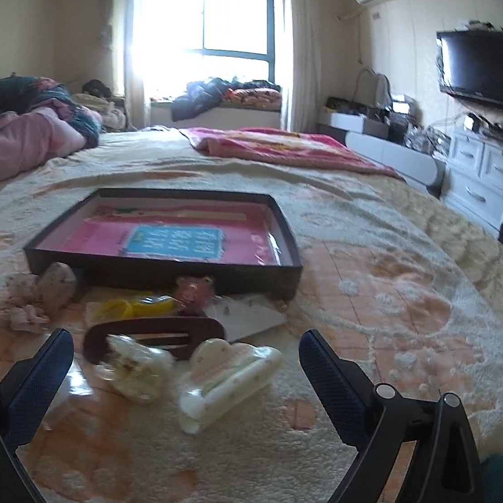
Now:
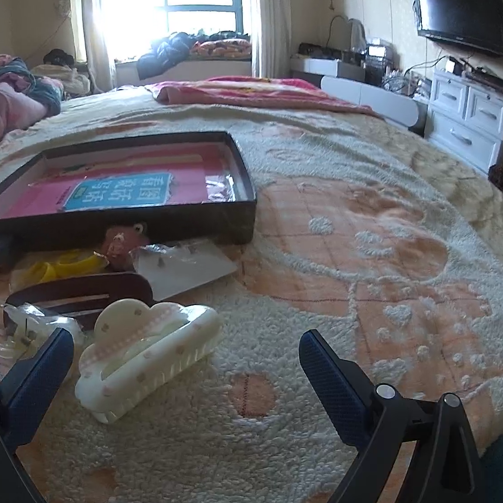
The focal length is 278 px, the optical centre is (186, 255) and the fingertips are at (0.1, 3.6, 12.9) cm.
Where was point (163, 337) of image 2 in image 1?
[243, 368]
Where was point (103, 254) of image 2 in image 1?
[178, 300]
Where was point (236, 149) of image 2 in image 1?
[281, 215]
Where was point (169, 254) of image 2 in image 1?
[233, 305]
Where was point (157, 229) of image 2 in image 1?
[222, 283]
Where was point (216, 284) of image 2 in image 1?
[269, 332]
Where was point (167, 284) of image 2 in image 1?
[233, 329]
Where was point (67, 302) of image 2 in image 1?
[151, 336]
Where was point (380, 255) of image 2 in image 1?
[394, 313]
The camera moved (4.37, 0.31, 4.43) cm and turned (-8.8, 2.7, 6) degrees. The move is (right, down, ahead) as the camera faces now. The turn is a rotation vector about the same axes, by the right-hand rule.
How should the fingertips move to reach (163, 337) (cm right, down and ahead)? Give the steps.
Match in image 1: (243, 368)
Lens distortion: too large to triangulate
Depth by eye ≈ 12.3 cm
Right of the camera = (x - centre x) * depth / focal length = (163 - 186) * 12.3 / 278 = -1.0 cm
Down from the camera = (y - centre y) * depth / focal length = (337 - 255) * 12.3 / 278 = 3.6 cm
Offset = (right, down, depth) - fingertips = (-1.0, 3.6, 12.3) - (0.1, 3.6, 12.9) = (-1.1, 0.0, -0.6) cm
Between the fingers? yes
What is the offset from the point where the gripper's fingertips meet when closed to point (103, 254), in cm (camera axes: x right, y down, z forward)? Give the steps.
Match in image 1: (178, 300)
Lens distortion: small
Without the rotation = (178, 300) rotated by (8.8, -2.7, -6) degrees = (168, 258)
Shift in x = 168 - 103 = 65 px
Pixels from centre = 168 - 186 = -18 px
Depth = (focal length * move right - pixels from centre * move ahead) / shift = (278 * 4.37 - (-18) * 4.43) / 65 = (1214.86 - (-79.74)) / 65 = 1294.6 / 65 = 19.9 cm
Right of the camera ≈ -6.1 cm
Down from the camera ≈ -0.1 cm
Offset = (right, down, depth) - fingertips = (-6.1, -0.1, 19.9) - (0.1, 3.6, 12.9) = (-6.2, -3.7, 7.0) cm
Between the fingers? no
